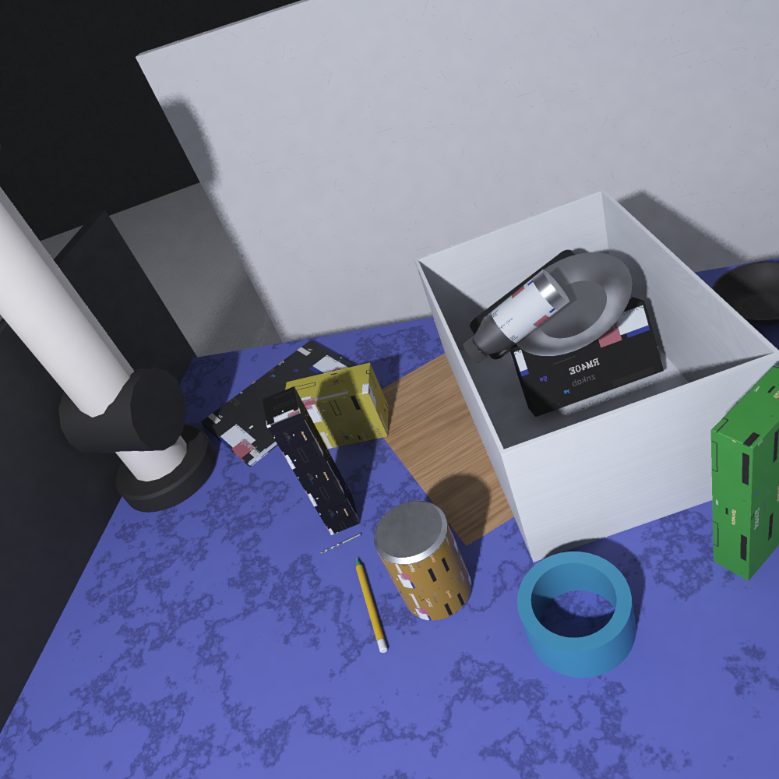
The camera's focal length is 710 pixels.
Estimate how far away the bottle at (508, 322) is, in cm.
81.0
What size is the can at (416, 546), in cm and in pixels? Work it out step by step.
Physical size ≈ 12.5 cm
Opposite edges: (399, 504), (445, 618)
Size in the image = √((445 − 399)² + (618 − 504)²) = 123 px
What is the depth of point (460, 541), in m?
0.785
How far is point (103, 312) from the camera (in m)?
1.041
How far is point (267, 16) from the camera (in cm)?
116.6
